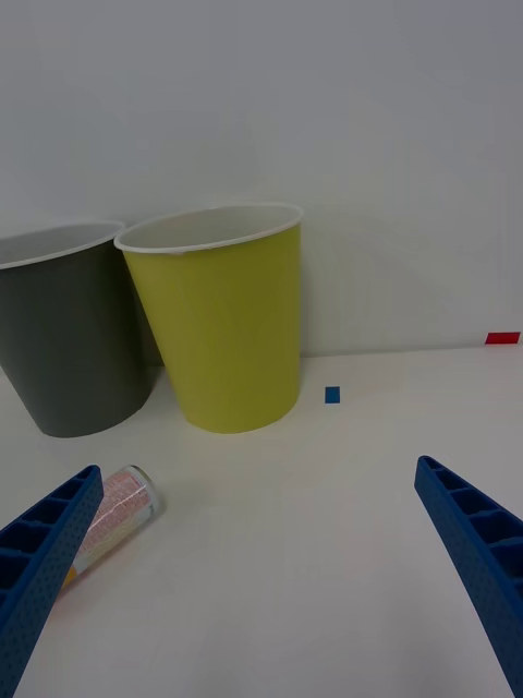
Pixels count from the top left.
Give me the range from the camera to pixel [338, 384].
57.6 centimeters, roughly.
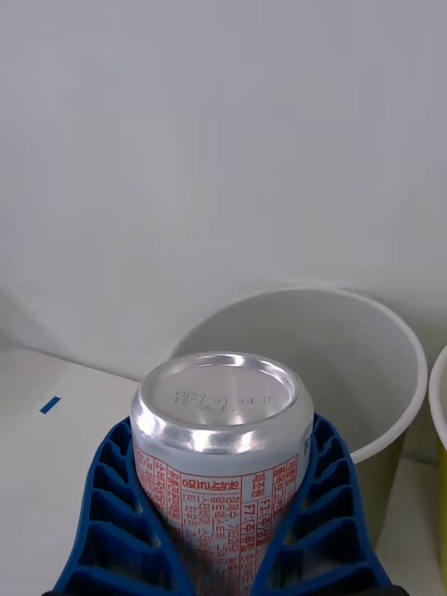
Give me the range from the camera to pixel [188, 444].
9.0 centimeters, roughly.
